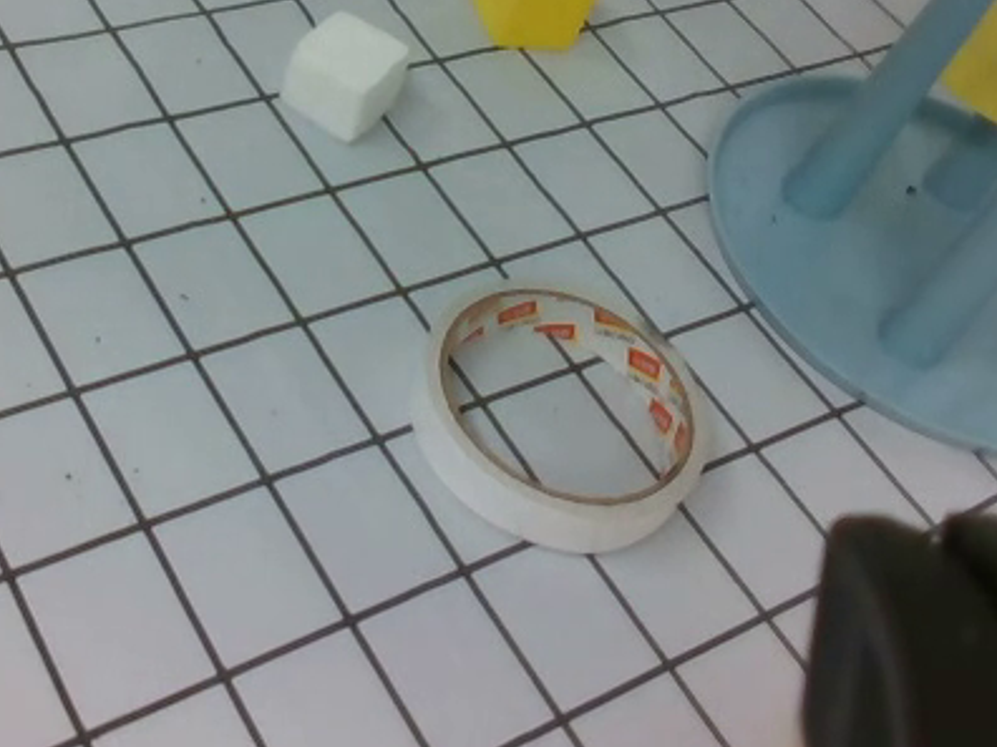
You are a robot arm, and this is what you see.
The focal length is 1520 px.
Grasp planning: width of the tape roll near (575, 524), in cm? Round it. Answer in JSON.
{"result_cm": 9}
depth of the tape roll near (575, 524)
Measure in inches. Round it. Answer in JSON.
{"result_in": 17}
